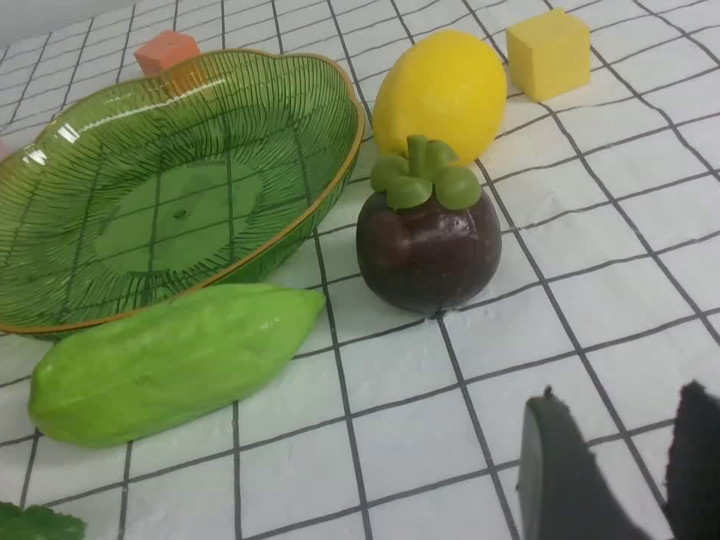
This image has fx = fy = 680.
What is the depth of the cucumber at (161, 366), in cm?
27.2
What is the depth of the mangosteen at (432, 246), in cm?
28.8
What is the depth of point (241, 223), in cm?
38.4
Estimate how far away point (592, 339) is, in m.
0.264
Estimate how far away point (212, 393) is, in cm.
27.3
